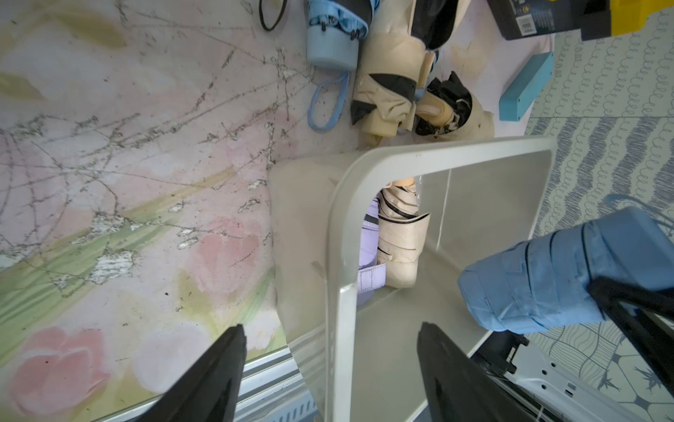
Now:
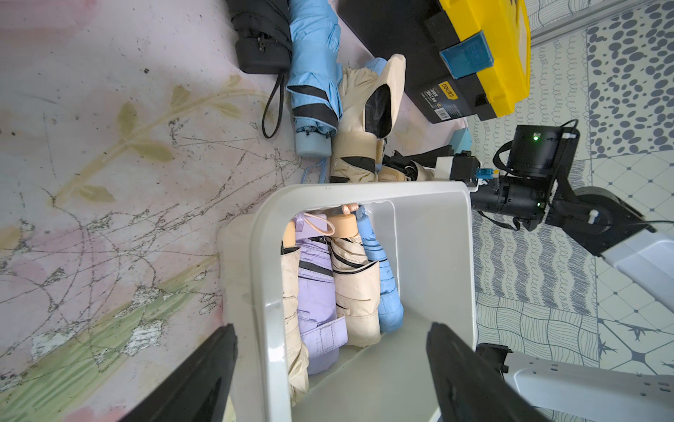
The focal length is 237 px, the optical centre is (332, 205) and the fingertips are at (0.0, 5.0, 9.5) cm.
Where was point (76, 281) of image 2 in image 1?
[11, 199]
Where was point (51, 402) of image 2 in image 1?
[12, 320]
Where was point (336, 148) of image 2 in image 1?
[365, 59]
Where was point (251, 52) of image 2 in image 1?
out of view
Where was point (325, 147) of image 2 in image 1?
[349, 55]
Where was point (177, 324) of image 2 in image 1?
[152, 256]
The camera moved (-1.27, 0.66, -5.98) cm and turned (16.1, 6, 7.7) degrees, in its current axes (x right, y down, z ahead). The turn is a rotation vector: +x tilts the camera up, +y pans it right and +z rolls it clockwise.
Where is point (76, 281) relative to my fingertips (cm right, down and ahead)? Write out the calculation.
In image 1: (11, 199)
Lens distortion: small
Without the rotation = (11, 199) rotated by (-16.1, -6, -7.7) degrees = (-91, 329)
Disparity in x = -91 - 76 = -167 px
Pixels from centre = -91 - 332 = -423 px
Depth = (focal length * move right - pixels from centre * move ahead) / disparity = (237 * (-1.27) - (-423) * (-5.98)) / (-167) = (-300.99 - 2529.54) / (-167) = -2830.53 / (-167) = 16.9 cm
Right of the camera ~ -18.3 cm
Down from the camera ~ 5.1 cm
From the fingertips = (right, down, depth) - fingertips = (-18.3, 5.1, 16.9) - (0.0, 5.0, 9.5) = (-18.3, 0.1, 7.4) cm
Would the fingertips close on that exact spot? no
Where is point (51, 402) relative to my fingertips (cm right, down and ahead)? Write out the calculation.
In image 1: (12, 320)
Lens distortion: small
Without the rotation = (12, 320) rotated by (-16.1, -6, -7.7) degrees = (-150, 529)
Disparity in x = -150 - 51 = -201 px
Pixels from centre = -150 - 332 = -482 px
Depth = (focal length * move right - pixels from centre * move ahead) / disparity = (237 * (-1.27) - (-482) * (-5.98)) / (-201) = (-300.99 - 2882.36) / (-201) = -3183.35 / (-201) = 15.8 cm
Right of the camera ~ -18.8 cm
Down from the camera ~ 12.4 cm
From the fingertips = (right, down, depth) - fingertips = (-18.8, 12.4, 15.8) - (0.0, 5.0, 9.5) = (-18.8, 7.4, 6.3) cm
Would the fingertips close on that exact spot? no
